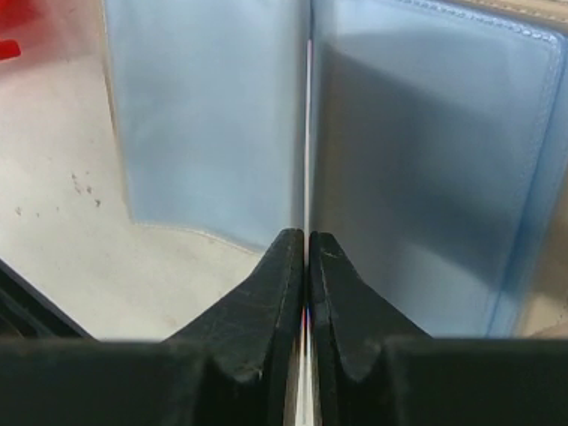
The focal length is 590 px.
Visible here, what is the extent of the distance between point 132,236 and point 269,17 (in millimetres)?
157

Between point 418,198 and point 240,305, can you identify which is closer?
point 240,305

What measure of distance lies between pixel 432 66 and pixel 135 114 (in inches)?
4.05

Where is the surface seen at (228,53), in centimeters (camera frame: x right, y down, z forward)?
(-1.5, -4.4, 16.2)

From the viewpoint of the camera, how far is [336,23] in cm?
14.4

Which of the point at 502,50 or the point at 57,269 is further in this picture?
the point at 57,269

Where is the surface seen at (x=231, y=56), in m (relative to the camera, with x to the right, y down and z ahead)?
(-0.015, -0.044, 0.162)

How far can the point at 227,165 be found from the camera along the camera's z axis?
0.616ft

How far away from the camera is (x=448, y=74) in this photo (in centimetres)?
13.0

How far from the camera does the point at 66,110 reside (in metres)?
0.266

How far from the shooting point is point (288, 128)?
167 mm

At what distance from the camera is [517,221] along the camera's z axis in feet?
0.455

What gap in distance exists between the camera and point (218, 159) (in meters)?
0.188

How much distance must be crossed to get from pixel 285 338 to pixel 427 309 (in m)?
0.095

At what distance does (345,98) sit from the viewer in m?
0.154

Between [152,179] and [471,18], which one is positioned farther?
[152,179]

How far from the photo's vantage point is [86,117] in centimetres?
25.8

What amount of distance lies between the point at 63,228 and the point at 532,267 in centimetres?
25.8

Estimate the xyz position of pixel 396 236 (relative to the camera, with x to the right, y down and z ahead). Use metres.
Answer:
(0.032, 0.007, 0.168)

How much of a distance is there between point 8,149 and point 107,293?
9.6cm

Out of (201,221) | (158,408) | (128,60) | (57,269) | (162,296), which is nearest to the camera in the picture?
(158,408)

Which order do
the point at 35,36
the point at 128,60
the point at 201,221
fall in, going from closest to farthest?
the point at 128,60 < the point at 201,221 < the point at 35,36

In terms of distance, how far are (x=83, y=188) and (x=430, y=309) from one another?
0.611 feet
